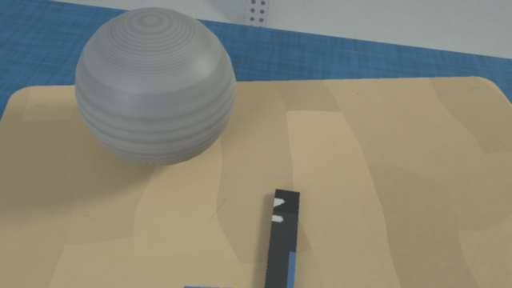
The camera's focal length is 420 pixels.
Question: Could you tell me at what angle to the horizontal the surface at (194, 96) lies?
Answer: 63 degrees

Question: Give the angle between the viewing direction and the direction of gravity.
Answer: 43 degrees

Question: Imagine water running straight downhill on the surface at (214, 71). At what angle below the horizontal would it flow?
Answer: 51 degrees

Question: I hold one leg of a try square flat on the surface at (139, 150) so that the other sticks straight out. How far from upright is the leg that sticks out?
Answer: 85 degrees

